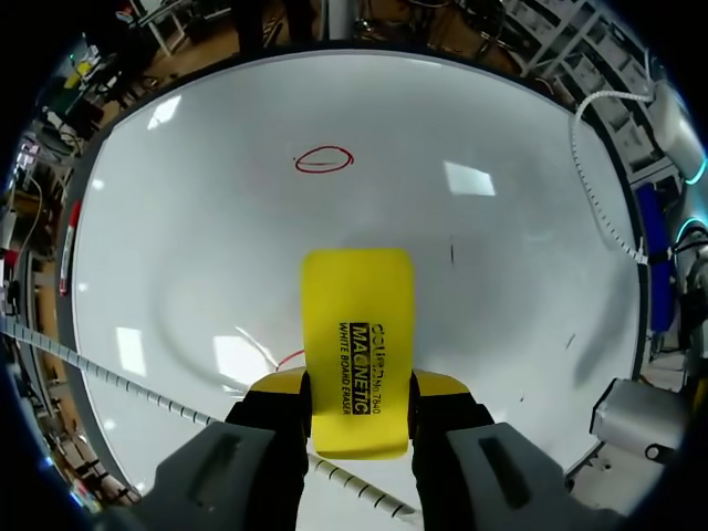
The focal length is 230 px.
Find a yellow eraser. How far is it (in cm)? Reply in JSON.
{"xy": [357, 290], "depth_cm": 9.3}
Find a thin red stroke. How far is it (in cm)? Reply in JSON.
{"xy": [301, 166], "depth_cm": 15.3}
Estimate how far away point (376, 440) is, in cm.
8.6
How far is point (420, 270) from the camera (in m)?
0.150
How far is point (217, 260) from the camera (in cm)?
14.2
